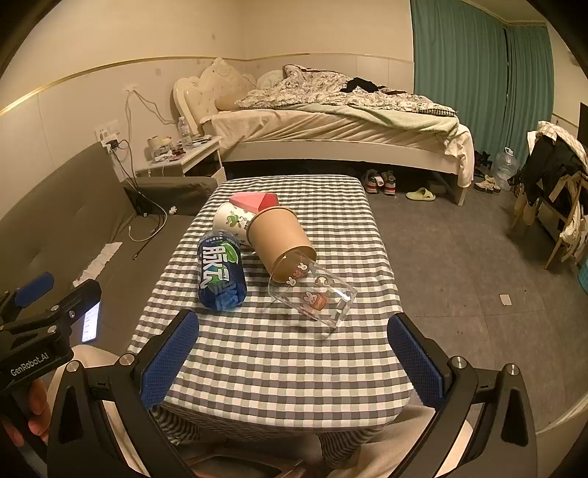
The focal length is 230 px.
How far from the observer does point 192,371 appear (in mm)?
232

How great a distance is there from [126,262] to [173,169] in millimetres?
568

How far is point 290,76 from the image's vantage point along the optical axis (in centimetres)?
150.3

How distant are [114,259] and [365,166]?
164.3 cm

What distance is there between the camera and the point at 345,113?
1193 millimetres

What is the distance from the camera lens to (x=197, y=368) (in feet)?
0.772

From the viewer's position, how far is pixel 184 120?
1.075 meters

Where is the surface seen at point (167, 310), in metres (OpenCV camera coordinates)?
(-0.196, 0.098, 0.302)

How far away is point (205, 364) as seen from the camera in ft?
0.792

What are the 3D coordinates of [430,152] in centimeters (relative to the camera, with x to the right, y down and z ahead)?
(89.2, -61.8, 119.4)

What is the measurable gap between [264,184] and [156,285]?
14.88 inches

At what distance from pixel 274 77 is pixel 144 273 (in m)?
1.849

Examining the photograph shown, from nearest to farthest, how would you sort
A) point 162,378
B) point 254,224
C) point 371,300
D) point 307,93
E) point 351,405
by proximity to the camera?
point 162,378 < point 351,405 < point 371,300 < point 254,224 < point 307,93

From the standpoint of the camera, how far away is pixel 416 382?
7.0 cm

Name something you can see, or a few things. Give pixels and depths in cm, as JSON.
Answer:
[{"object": "brown paper cup", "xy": [280, 242], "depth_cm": 29.8}, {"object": "blue bottle", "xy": [220, 274], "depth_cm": 27.1}, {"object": "pink box", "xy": [254, 200], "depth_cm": 41.7}, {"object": "white paper cup", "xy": [231, 220], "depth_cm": 37.1}]

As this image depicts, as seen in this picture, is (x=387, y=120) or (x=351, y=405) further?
(x=387, y=120)

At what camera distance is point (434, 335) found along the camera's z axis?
2.362ft
